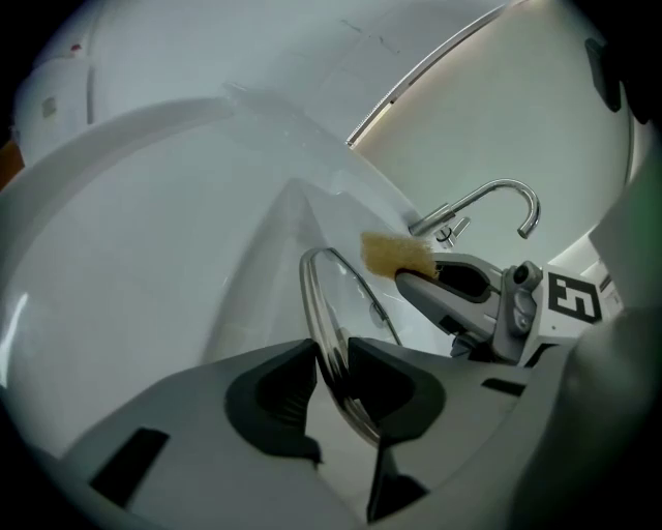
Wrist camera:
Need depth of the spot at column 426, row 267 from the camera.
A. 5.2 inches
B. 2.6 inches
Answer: A. 5.2 inches
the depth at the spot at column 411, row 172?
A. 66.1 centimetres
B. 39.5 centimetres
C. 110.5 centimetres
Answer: B. 39.5 centimetres
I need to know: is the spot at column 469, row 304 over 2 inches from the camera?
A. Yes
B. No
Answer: A. Yes
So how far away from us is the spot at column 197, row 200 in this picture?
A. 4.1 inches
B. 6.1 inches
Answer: A. 4.1 inches
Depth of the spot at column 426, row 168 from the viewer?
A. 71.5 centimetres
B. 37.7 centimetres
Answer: B. 37.7 centimetres
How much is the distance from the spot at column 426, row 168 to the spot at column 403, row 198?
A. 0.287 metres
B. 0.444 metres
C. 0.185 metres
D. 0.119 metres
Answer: C. 0.185 metres
